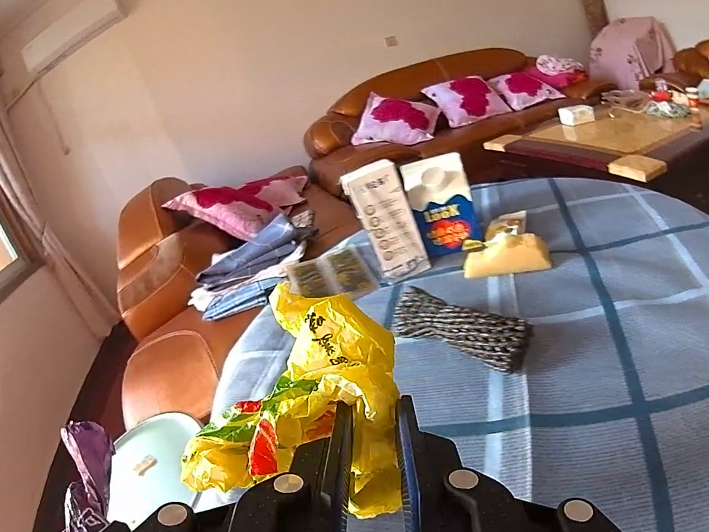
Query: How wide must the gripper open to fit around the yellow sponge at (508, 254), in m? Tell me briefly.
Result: The yellow sponge at (508, 254) has a width of 0.039 m.
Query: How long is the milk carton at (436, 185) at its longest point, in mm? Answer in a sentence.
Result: Judging from the image, the milk carton at (436, 185) is about 113 mm long.
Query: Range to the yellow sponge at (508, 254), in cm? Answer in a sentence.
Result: From where the picture was taken, the yellow sponge at (508, 254) is about 35.4 cm away.
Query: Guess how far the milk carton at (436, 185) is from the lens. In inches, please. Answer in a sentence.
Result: The distance between the lens and the milk carton at (436, 185) is 15.6 in.
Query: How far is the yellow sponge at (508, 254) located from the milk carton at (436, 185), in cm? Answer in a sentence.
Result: The real-world distance between the yellow sponge at (508, 254) and the milk carton at (436, 185) is approximately 11.2 cm.
